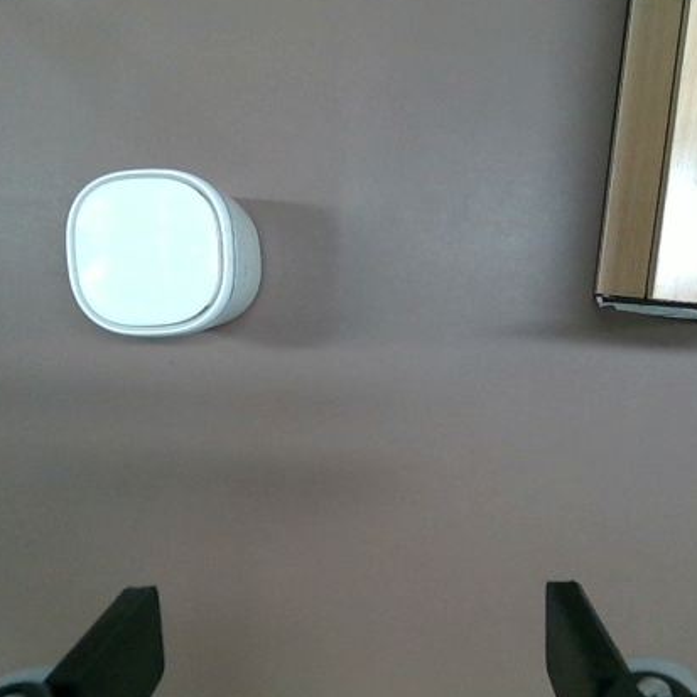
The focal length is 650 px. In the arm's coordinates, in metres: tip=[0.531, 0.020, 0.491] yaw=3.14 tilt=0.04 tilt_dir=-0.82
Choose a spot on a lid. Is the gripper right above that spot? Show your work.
Lid: pixel (144, 226)
Where the gripper would land: (409, 359)
Offset right in the picture ≈ -0.201 m
Offset up in the picture ≈ 0.122 m
Picture right, in the arm's axes = (cos(yaw), sin(yaw)) = (cos(3.14), sin(3.14)) = (-1.000, 0.002)
Picture up, in the arm's axes = (-sin(yaw), cos(yaw)) = (-0.002, -1.000)
Move = offset right × picture right + offset up × picture up = -0.201 × (-1.000, 0.002) + 0.122 × (-0.002, -1.000) = (0.201, -0.122) m
New position = tip + move = (0.531, 0.020) + (0.201, -0.122) = (0.732, -0.102) m
Length of the move = √(0.201² + (-0.122)²) = 0.235 m
Lined up (within 0.02 m)? 0.235 ≥ 0.02, so no
